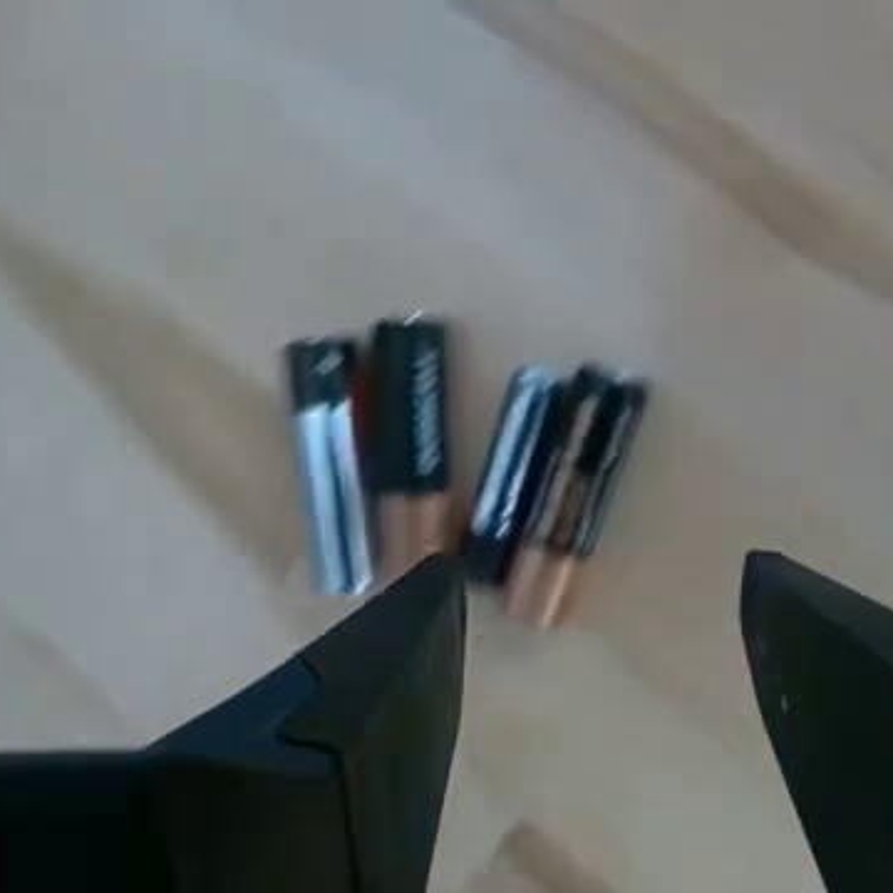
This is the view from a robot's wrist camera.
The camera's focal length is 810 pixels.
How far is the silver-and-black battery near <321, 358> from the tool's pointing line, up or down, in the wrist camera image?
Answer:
Viewed through the wrist-mounted camera, the silver-and-black battery near <321, 358> is displaced vertically from the gripper's boresight by 17 mm up.
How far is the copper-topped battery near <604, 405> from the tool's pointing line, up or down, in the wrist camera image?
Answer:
Viewed through the wrist-mounted camera, the copper-topped battery near <604, 405> is displaced vertically from the gripper's boresight by 10 mm up.
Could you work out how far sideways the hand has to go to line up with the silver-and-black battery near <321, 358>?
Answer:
The arm's lateral step to align the jaws with the silver-and-black battery near <321, 358> is 52 mm to the left.
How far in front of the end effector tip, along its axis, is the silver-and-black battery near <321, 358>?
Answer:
Along the gripper's pointing direction, the silver-and-black battery near <321, 358> lies ahead of the fingertips by 55 mm.
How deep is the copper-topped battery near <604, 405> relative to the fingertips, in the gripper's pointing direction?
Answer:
The approach-axis offset between the TCP and the copper-topped battery near <604, 405> is 47 mm.
